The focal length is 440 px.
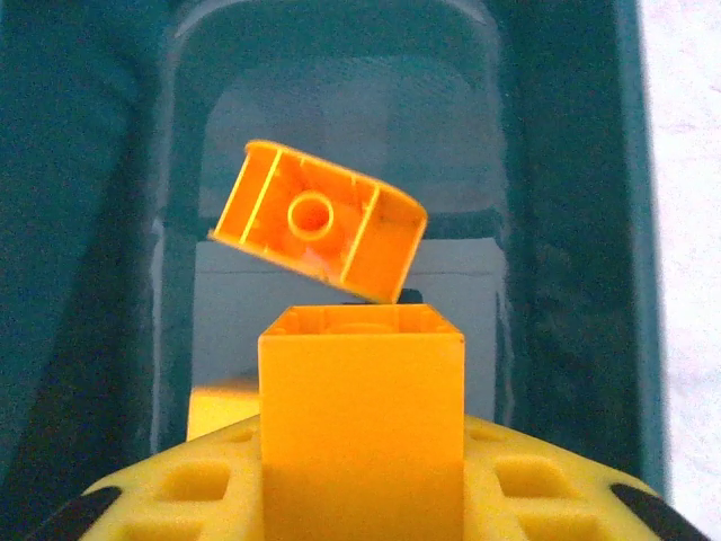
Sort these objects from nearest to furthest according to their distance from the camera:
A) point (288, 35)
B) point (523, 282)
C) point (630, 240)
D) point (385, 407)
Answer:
1. point (385, 407)
2. point (630, 240)
3. point (523, 282)
4. point (288, 35)

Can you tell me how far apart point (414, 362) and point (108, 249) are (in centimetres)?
13.0

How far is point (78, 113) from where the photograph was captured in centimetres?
13.9

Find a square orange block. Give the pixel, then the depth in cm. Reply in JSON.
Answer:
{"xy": [361, 428], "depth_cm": 6.6}

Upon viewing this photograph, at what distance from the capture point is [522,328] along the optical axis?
0.500 ft

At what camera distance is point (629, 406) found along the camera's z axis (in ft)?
0.326

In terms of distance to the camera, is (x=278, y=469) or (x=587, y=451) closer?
(x=278, y=469)

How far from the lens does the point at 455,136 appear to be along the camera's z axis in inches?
6.68

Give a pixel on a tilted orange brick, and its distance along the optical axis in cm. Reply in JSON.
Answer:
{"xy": [321, 231], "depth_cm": 12.4}

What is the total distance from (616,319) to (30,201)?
15.7 centimetres

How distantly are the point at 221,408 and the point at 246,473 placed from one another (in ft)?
0.228

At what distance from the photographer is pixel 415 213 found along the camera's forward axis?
13.3cm

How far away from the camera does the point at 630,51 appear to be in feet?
0.345

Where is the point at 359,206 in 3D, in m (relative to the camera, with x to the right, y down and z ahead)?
(0.001, -0.019, 0.131)

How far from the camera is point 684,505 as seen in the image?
151mm

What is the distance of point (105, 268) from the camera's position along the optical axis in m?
0.151

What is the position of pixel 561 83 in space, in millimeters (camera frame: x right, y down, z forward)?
(62, -57, 132)

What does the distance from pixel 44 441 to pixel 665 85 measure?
0.241 meters

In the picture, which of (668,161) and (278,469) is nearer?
(278,469)
